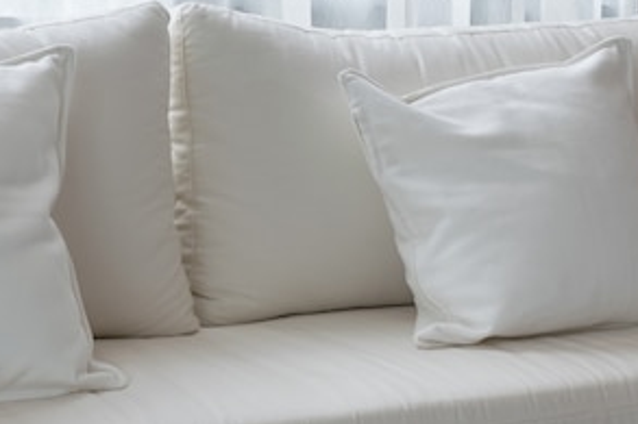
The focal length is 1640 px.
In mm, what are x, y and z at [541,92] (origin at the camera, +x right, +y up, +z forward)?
(332, 180, 2479)

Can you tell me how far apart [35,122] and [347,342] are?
0.54 meters

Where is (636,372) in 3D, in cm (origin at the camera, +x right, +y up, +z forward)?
(41, -21, 215)

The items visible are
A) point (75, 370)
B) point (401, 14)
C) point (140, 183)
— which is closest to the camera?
point (75, 370)

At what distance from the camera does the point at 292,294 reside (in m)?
2.46

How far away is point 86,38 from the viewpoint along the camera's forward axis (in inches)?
92.5

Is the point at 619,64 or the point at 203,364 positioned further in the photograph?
the point at 619,64

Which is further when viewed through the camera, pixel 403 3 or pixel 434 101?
pixel 403 3

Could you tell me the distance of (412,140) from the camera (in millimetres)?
2379

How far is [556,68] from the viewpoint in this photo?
8.41 feet

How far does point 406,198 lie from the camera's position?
2.37m

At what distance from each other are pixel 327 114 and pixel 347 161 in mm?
80

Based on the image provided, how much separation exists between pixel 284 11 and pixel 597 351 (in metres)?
1.13

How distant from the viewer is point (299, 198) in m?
2.46

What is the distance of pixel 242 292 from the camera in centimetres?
243

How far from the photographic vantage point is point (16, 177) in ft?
6.71

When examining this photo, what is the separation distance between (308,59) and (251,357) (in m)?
0.55

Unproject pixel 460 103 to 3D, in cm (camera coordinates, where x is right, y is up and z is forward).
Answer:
(21, 16, 246)

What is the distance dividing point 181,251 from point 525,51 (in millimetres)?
714

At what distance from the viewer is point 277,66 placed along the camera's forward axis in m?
2.49

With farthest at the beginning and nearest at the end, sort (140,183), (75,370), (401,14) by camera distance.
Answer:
1. (401,14)
2. (140,183)
3. (75,370)

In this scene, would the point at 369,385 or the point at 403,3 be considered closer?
the point at 369,385

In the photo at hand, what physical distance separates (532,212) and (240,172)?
44cm
